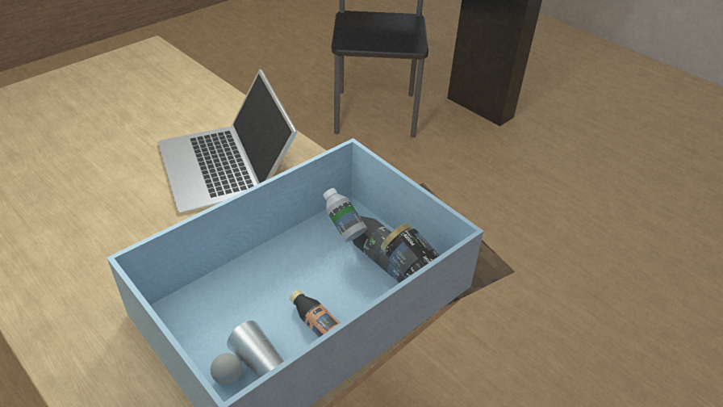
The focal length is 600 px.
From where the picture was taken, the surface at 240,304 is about 126 cm away.
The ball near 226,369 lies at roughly 108 cm from the camera.
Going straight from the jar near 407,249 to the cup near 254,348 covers 34 cm.
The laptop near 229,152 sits 162 cm from the camera.
